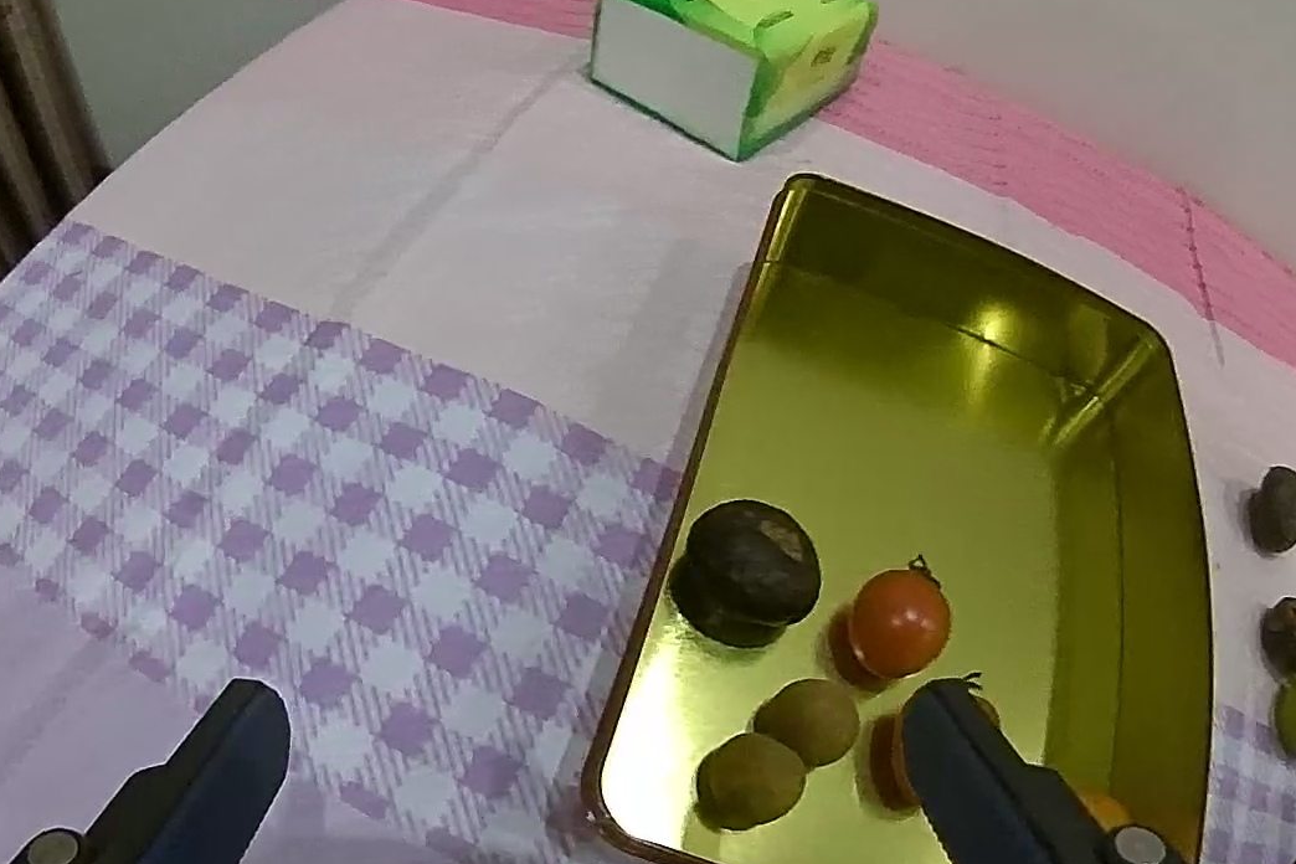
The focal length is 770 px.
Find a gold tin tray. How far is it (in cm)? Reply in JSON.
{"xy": [914, 390], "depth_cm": 27.0}
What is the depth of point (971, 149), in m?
0.378
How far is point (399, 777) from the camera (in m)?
0.187
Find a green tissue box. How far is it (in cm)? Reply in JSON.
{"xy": [735, 42], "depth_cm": 29.1}
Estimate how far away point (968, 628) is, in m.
0.224
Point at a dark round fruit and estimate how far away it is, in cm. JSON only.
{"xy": [749, 575], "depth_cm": 19.5}
